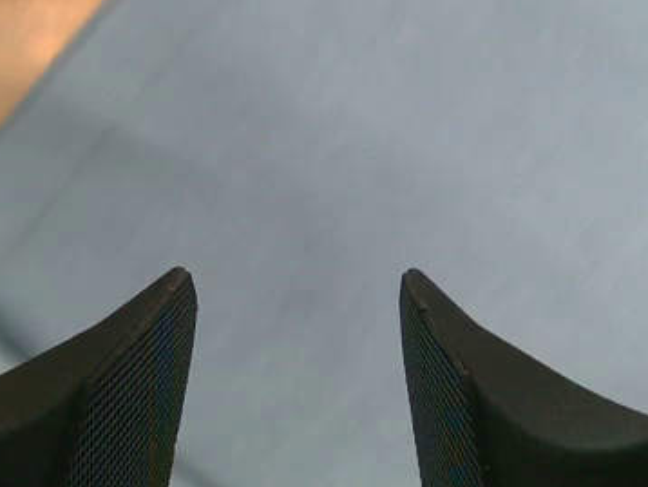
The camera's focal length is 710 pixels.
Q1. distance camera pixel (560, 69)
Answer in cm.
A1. 25 cm

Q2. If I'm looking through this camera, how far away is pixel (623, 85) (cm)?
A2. 26 cm

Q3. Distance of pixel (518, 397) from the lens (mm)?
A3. 83 mm

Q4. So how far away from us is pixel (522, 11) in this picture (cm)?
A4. 24 cm

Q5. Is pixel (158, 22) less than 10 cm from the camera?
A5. No

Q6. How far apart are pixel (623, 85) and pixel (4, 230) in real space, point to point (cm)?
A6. 22 cm

